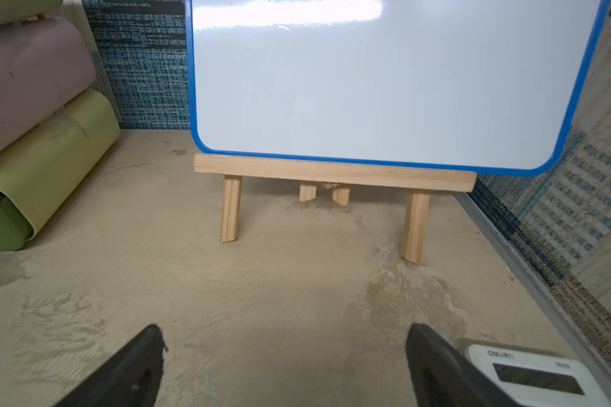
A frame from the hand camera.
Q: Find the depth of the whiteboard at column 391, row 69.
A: 19.5 centimeters
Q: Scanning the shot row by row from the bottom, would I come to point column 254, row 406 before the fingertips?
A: yes
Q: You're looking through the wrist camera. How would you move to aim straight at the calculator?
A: 16.5 centimeters right, 9.1 centimeters down
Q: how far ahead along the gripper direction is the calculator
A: 4.0 centimeters
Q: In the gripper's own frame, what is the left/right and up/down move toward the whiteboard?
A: 7.8 centimeters right, 8.2 centimeters up
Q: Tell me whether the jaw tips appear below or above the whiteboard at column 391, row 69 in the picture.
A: below
